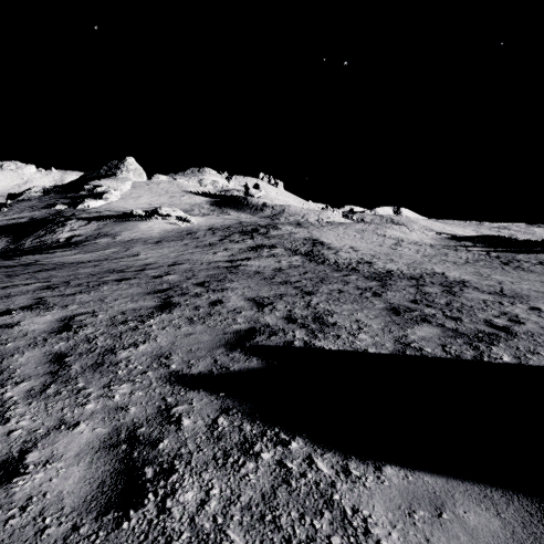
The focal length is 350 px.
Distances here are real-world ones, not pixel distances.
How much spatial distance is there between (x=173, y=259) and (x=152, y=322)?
10.9 metres

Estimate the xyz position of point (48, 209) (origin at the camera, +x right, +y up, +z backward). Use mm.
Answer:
(-33971, 9458, -50451)

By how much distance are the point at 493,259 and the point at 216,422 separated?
29.7 meters

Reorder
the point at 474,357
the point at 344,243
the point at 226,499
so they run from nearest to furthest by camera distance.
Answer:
the point at 226,499 → the point at 474,357 → the point at 344,243

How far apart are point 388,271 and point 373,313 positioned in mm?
9361

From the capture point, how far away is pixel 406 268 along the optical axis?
18.8 metres

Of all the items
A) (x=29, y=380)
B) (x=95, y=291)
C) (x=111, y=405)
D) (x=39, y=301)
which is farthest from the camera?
(x=95, y=291)

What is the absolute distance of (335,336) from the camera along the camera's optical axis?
626cm

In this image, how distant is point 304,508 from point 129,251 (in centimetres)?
2020

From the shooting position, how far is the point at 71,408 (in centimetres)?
346

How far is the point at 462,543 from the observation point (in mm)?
2358

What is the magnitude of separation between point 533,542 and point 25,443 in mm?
3758

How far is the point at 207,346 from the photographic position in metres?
5.39

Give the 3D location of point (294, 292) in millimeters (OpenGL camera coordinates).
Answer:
(601, -568, -10066)

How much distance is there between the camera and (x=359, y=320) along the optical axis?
7507 mm

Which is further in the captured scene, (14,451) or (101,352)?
(101,352)

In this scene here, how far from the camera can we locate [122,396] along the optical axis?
12.4 feet

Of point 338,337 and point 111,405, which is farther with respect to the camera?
point 338,337

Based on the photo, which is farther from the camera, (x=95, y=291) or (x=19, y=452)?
(x=95, y=291)

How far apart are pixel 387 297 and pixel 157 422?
7.95m

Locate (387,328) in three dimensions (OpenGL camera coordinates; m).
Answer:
(2.16, -1.07, -6.97)

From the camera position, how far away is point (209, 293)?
9170 mm

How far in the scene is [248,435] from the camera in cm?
327
